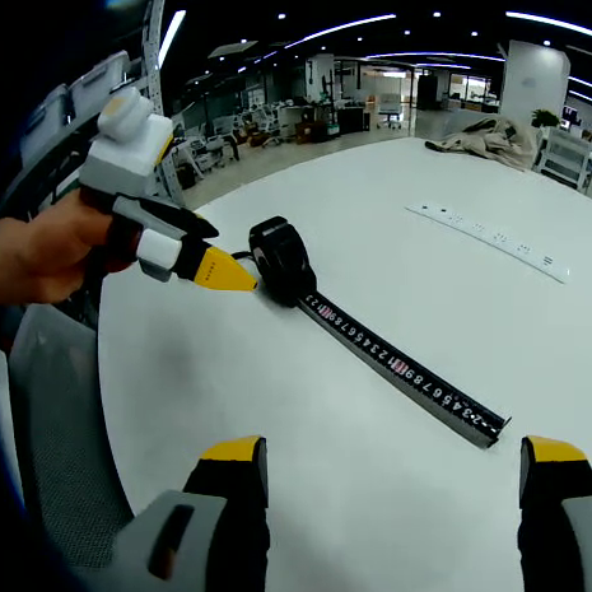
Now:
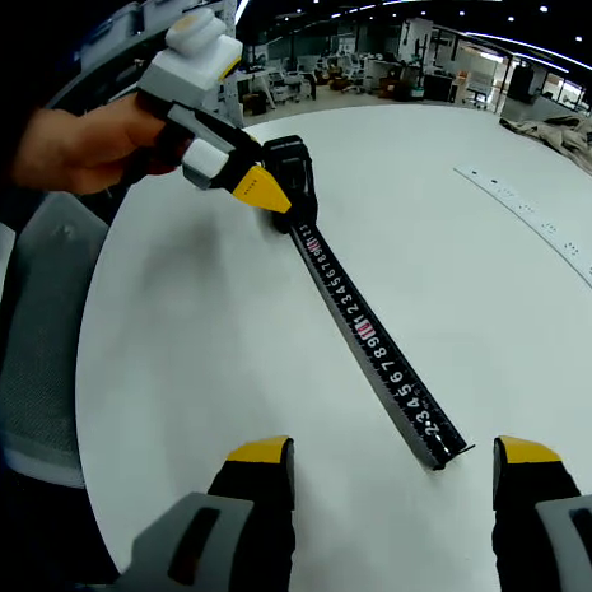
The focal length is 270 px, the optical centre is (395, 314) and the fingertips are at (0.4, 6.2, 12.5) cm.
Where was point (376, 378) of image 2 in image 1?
[424, 400]
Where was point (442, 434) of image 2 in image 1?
[485, 420]
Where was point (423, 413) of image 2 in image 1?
[466, 410]
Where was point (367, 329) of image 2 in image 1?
[401, 365]
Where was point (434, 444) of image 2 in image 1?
[484, 428]
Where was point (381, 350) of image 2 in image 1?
[418, 378]
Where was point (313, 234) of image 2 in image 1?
[322, 302]
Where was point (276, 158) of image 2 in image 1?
[272, 243]
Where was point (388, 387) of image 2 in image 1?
[436, 402]
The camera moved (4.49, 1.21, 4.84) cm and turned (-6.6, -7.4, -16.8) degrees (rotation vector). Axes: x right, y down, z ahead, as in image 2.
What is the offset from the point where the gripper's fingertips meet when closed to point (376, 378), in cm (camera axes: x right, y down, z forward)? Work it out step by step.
Same point in image 1: (424, 400)
Lens distortion: small
Without the rotation = (424, 400) rotated by (6.6, 7.4, 16.8) degrees = (437, 378)
Disparity in x = 437 - 376 = 61 px
Pixels from centre = 437 - 395 = 42 px
Depth = (focal length * move right - pixels from centre * move ahead) / disparity = (270 * 4.49 - 42 * 4.84) / 61 = (1212.3 - 203.28) / 61 = 1009.02 / 61 = 16.5 cm
Right of the camera = (x - centre x) * depth / focal length = (376 - 395) * 16.5 / 270 = -1.2 cm
Down from the camera = (y - centre y) * depth / focal length = (378 - 314) * 16.5 / 270 = 3.9 cm
Offset = (right, down, depth) - fingertips = (-1.2, 3.9, 16.5) - (0.4, 6.2, 12.5) = (-1.6, -2.3, 4.0) cm
Between the fingers? no
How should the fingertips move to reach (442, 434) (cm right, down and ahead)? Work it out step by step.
Same point in image 1: (485, 420)
Lens distortion: too large to triangulate
Depth by eye ~ 14.6 cm
Right of the camera ~ 2.8 cm
Down from the camera ~ 7.1 cm
Offset = (right, down, depth) - fingertips = (2.8, 7.1, 14.6) - (0.4, 6.2, 12.5) = (2.4, 0.9, 2.1) cm
Between the fingers? no
